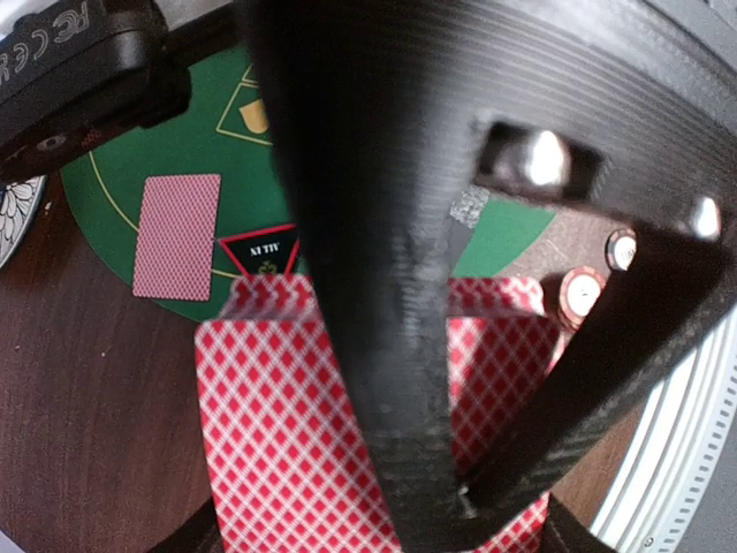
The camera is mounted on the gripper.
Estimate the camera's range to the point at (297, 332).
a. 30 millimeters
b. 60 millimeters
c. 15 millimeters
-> b.
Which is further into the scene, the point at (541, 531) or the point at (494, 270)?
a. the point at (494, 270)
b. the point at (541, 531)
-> a.
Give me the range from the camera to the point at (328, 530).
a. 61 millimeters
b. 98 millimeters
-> a.
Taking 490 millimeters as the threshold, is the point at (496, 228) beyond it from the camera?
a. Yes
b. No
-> b.
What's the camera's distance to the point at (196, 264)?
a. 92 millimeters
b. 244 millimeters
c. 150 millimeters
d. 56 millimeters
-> b.
